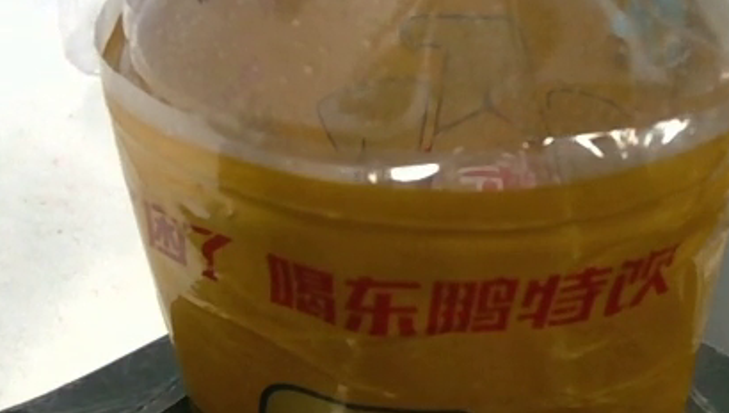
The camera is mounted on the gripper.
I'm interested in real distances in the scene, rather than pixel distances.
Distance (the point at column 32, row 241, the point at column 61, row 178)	5.4 centimeters
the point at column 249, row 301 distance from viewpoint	6.3 centimeters
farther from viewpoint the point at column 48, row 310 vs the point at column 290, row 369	the point at column 48, row 310
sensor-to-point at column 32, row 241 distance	50.1 centimeters
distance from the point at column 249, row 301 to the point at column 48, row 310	44.8 centimeters
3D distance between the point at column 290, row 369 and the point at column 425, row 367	1.1 centimeters
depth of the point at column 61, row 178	53.9 centimeters
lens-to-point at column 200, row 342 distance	7.2 centimeters
